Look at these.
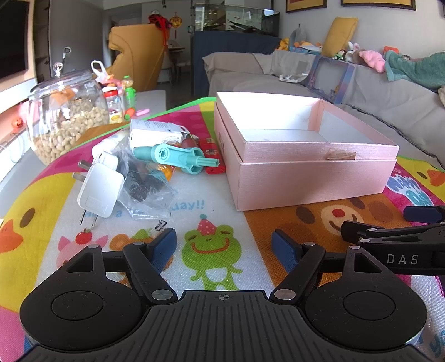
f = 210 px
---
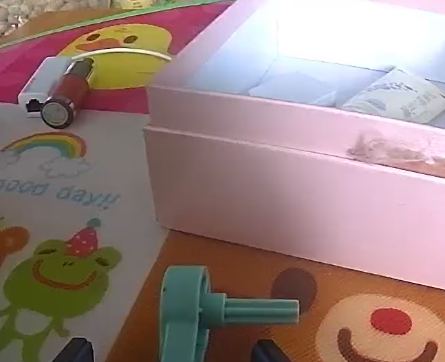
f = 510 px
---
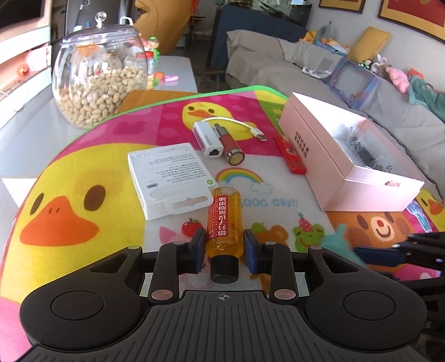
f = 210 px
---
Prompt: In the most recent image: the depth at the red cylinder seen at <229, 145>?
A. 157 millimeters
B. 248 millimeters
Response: B

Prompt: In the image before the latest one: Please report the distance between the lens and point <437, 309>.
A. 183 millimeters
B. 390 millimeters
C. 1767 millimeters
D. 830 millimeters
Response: A

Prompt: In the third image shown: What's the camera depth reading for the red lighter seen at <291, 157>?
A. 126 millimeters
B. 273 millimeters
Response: B

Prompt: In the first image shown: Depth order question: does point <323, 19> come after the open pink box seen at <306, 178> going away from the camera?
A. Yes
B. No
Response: A

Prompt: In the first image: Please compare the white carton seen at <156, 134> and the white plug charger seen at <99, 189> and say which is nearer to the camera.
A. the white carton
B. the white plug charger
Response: B

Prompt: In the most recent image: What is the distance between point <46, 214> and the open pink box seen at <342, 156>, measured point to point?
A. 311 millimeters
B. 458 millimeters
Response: A

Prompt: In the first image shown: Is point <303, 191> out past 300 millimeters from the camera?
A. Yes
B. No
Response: B

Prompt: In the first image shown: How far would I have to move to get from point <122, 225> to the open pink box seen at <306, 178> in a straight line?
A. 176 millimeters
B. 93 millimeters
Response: A

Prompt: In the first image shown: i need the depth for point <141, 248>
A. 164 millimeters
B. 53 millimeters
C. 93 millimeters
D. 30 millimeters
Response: C

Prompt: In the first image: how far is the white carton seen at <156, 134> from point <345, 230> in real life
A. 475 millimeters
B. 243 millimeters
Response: B

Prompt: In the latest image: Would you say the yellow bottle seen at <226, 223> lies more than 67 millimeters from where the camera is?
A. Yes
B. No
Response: A

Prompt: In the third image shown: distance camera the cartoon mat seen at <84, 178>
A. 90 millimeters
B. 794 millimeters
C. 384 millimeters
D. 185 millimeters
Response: D

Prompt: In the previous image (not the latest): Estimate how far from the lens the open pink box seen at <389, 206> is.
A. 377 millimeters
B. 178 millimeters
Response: B

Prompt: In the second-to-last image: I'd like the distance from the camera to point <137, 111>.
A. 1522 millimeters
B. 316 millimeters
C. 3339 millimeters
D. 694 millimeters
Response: B

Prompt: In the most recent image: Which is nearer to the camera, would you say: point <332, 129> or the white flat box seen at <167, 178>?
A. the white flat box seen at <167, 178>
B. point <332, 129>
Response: A

